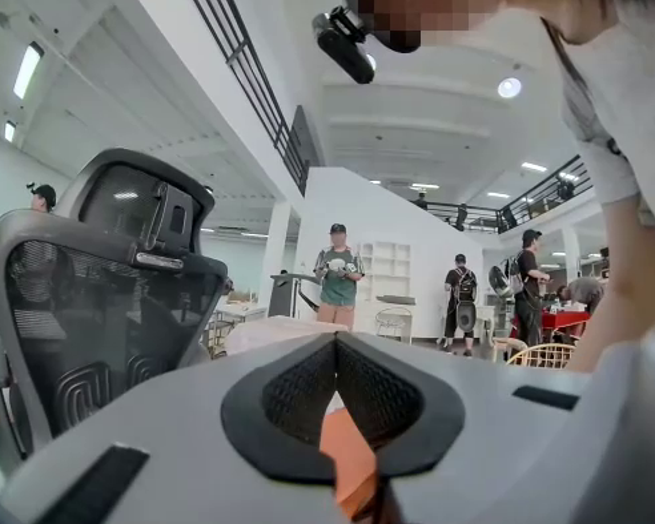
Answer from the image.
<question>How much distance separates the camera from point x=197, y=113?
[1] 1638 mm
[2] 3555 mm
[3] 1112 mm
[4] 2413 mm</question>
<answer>1</answer>
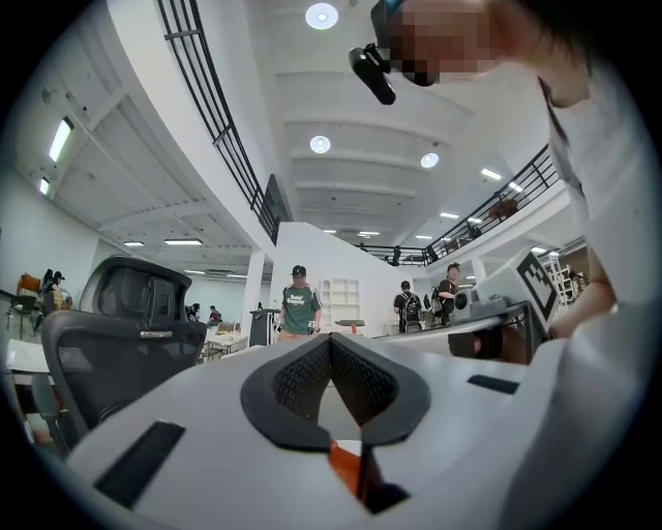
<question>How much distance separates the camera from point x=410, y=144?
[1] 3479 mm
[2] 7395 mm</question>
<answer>1</answer>
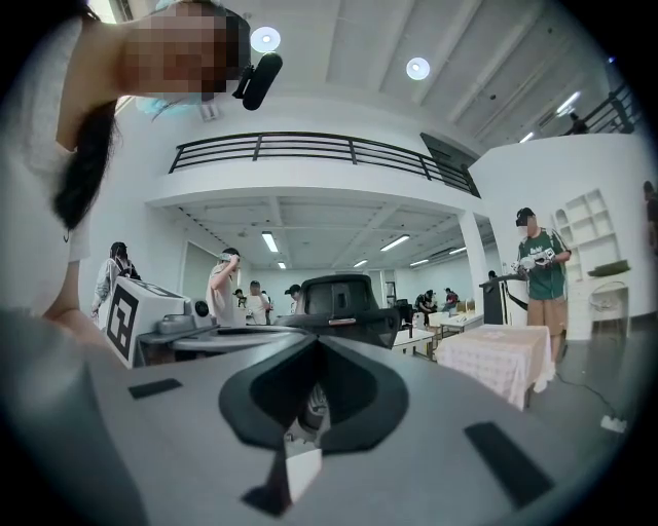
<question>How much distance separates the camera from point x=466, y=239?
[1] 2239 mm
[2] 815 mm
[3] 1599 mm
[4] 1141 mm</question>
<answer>1</answer>
